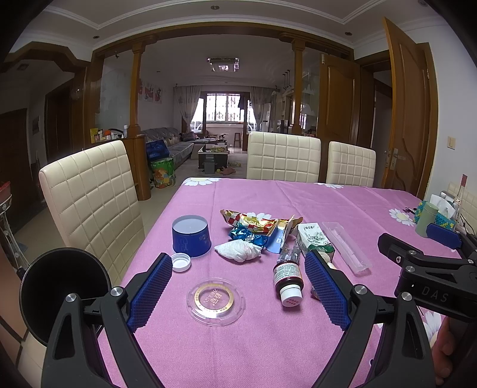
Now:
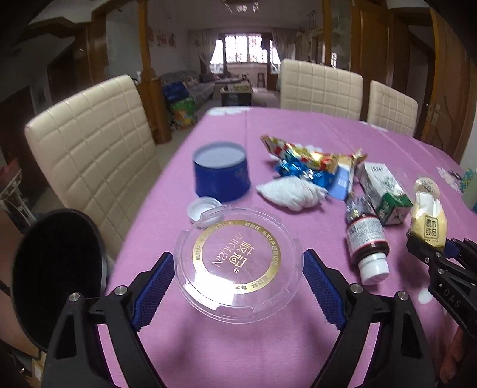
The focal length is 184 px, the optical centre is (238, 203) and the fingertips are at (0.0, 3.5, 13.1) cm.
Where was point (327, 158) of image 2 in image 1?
[270, 223]
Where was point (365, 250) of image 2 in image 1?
[282, 283]
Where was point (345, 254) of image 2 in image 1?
[273, 288]
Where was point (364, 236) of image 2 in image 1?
[281, 274]
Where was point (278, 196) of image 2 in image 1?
[227, 253]
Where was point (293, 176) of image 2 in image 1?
[239, 239]
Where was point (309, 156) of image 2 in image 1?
[257, 222]
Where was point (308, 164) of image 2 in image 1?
[254, 229]
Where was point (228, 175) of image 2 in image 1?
[195, 238]
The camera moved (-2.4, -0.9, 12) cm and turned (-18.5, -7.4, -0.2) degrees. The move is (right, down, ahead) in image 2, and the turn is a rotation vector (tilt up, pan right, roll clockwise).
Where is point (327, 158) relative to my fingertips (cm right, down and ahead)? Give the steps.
In image 1: (270, 223)
Lens distortion: too large to triangulate
Depth by eye ~ 28.3 cm
Right of the camera ~ 15.3 cm
Down from the camera ~ -7.6 cm
Offset = (right, down, depth) - fingertips = (15.3, -7.6, 28.3) - (0.0, 3.5, 13.1) = (15.3, -11.1, 15.2) cm
Is that point where the fingertips would close? no
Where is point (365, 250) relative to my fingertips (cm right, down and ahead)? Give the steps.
In image 1: (282, 283)
Lens distortion: too large to triangulate
Depth by eye ~ 14.0 cm
Right of the camera ~ 12.0 cm
Down from the camera ~ 4.5 cm
Offset = (right, down, depth) - fingertips = (12.0, 4.5, 14.0) - (0.0, 3.5, 13.1) = (12.0, 1.0, 0.9) cm
Is that point where the fingertips would close? no
